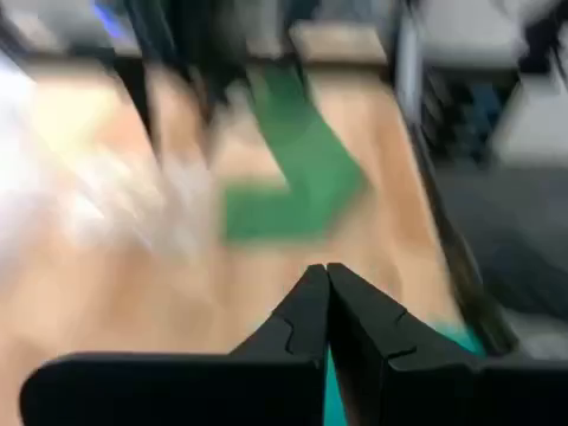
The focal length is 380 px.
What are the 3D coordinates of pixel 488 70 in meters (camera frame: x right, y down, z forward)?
(0.347, -0.243, 0.646)

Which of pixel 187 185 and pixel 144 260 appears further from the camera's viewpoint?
pixel 187 185

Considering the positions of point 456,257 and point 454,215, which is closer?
point 456,257

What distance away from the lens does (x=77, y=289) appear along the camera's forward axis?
0.384 meters

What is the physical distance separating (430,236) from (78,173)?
1.467ft

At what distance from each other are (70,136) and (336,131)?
0.387 metres

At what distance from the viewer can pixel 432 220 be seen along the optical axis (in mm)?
458

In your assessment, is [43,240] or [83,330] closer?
[83,330]

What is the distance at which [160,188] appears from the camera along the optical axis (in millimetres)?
484

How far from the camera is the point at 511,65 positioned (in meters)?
0.645

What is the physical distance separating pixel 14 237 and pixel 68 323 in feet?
0.458

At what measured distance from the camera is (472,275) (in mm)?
368

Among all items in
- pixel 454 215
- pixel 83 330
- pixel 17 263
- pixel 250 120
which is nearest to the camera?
pixel 83 330

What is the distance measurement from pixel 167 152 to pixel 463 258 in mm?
397

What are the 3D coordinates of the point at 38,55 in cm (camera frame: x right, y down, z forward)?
(-45.8, -29.5, 71.2)

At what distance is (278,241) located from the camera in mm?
434

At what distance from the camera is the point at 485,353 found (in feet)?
1.134

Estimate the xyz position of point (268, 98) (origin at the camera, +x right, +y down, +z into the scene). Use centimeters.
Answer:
(-2.6, -18.7, 62.9)

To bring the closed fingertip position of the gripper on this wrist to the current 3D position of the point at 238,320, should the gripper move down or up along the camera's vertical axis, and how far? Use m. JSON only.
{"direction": "down", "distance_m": 0.083}

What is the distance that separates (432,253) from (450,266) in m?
0.025

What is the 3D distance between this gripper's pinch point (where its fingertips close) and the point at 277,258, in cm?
31.2

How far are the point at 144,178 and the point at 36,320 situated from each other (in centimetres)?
20.7

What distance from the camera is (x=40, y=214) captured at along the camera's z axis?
447mm

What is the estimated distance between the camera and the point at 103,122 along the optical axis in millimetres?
579

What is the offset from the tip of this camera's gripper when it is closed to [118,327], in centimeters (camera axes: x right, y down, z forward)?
(-16.6, 8.7, 24.9)

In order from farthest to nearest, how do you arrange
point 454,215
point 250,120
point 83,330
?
point 250,120 → point 454,215 → point 83,330

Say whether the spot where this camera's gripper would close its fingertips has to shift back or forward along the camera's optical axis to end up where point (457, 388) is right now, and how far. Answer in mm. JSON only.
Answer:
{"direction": "back", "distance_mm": 71}
